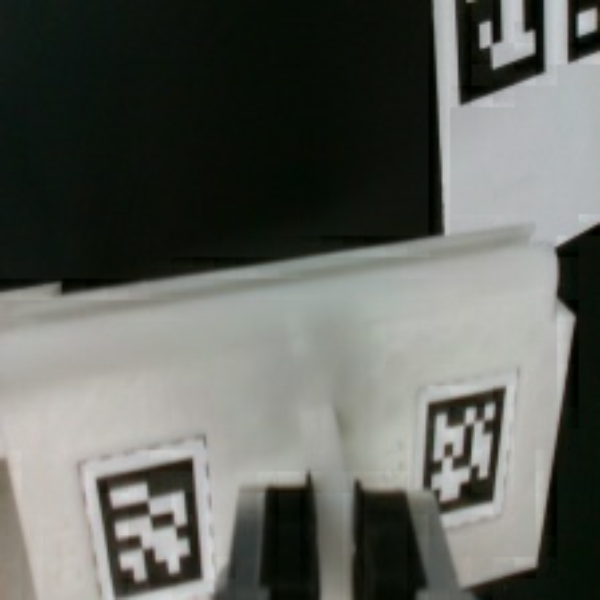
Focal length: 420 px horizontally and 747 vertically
The spot at pixel 510,49 sits 193 mm from the camera.
The camera is separated from the spot at pixel 145,92 by 152 mm.
The spot at pixel 60,188 sits 147 mm from the camera.
